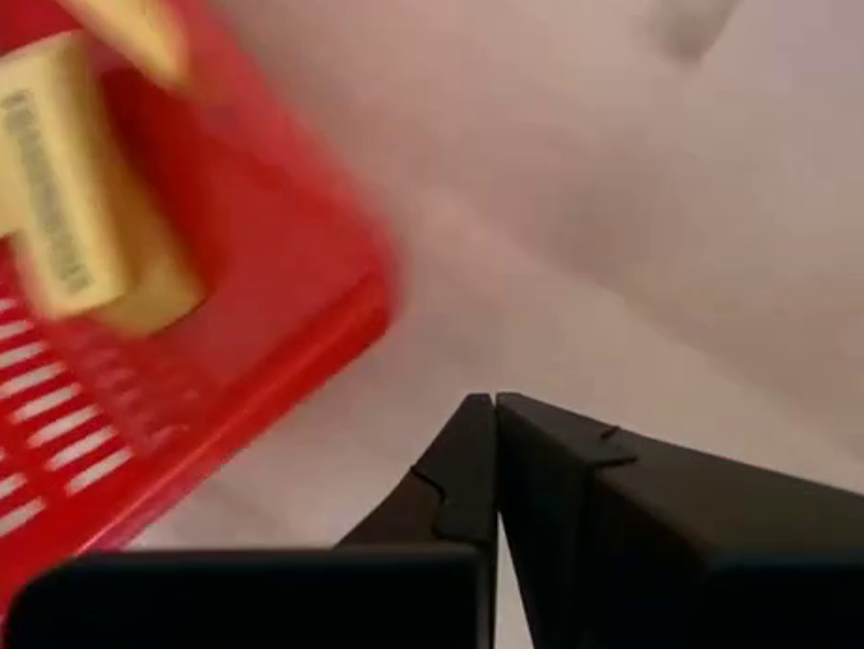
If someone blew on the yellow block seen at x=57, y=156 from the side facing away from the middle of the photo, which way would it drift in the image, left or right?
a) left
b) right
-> b
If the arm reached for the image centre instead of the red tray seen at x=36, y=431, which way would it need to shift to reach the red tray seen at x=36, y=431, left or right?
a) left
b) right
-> a
